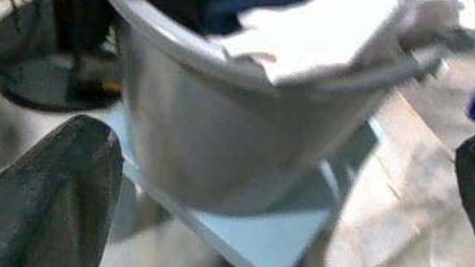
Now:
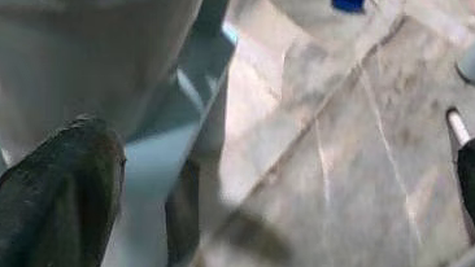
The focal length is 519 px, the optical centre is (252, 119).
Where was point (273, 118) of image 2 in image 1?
[388, 215]
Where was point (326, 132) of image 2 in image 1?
[441, 244]
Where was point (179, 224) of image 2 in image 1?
out of view
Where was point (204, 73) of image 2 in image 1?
[344, 163]
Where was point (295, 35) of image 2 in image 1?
[425, 136]
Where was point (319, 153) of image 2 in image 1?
[431, 264]
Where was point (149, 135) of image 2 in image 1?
[283, 211]
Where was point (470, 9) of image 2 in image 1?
out of view
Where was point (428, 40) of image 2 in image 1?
out of view
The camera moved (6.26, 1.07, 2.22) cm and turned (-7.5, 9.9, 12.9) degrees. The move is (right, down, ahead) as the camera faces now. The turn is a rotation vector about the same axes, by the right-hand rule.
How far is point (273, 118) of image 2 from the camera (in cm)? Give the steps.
In image 1: (388, 215)
Lens distortion: small
With the camera's turn undone = (388, 215) rotated by (7.5, -9.9, -12.9) degrees = (305, 123)
Parallax in x = 305 - 273 = 32 px
Pixels from centre = 305 - 252 = 53 px
Depth = (focal length * move right - pixels from centre * move ahead) / parallax = (519 * 6.26 - 53 * 2.22) / 32 = (3248.94 - 117.66) / 32 = 3131.28 / 32 = 97.9 cm
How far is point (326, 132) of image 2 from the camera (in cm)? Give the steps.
In image 1: (441, 244)
Lens distortion: small
With the camera's turn undone = (441, 244) rotated by (7.5, -9.9, -12.9) degrees = (357, 138)
Parallax in x = 357 - 326 = 31 px
Pixels from centre = 357 - 252 = 105 px
Depth = (focal length * move right - pixels from centre * move ahead) / parallax = (519 * 6.26 - 105 * 2.22) / 31 = (3248.94 - 233.1) / 31 = 3015.84 / 31 = 97.3 cm
